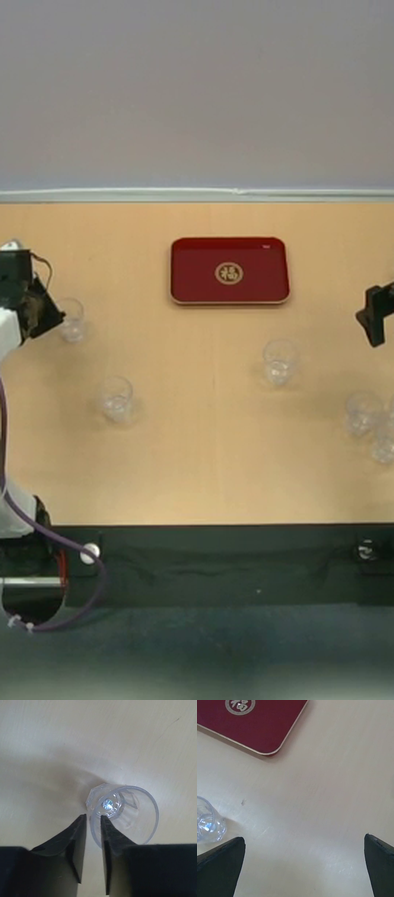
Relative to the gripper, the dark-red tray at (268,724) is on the left.
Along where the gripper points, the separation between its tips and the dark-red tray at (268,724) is 28.7 cm.
